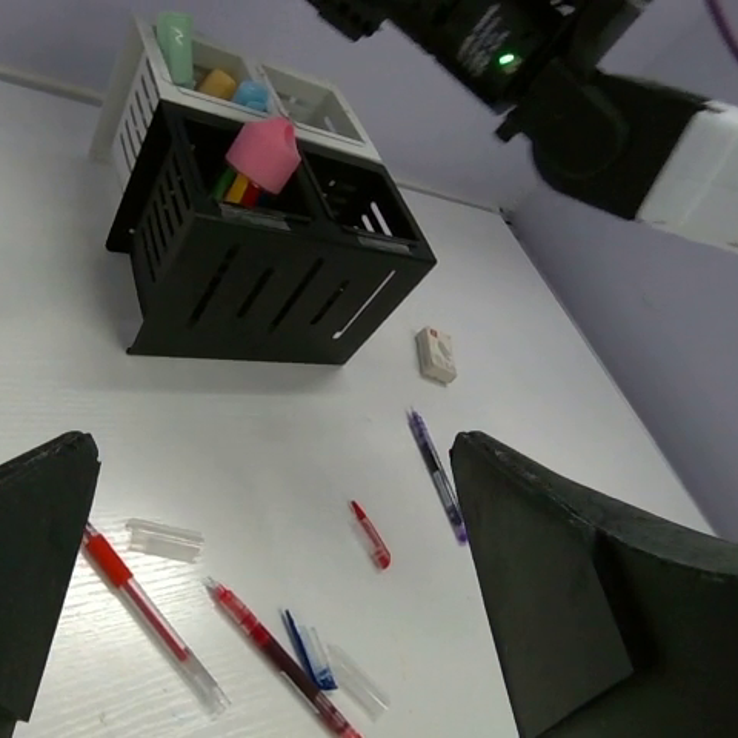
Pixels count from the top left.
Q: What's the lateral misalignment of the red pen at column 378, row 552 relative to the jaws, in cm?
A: 6.2cm right
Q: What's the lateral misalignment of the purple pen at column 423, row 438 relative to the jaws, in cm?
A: 11.2cm right
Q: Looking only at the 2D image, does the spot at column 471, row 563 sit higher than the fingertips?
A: no
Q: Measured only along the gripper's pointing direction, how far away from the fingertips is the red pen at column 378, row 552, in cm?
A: 8.3cm
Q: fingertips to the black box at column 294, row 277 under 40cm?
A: yes
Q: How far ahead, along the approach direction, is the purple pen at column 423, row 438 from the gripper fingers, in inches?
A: 7.7in
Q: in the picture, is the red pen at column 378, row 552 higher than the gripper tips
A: no
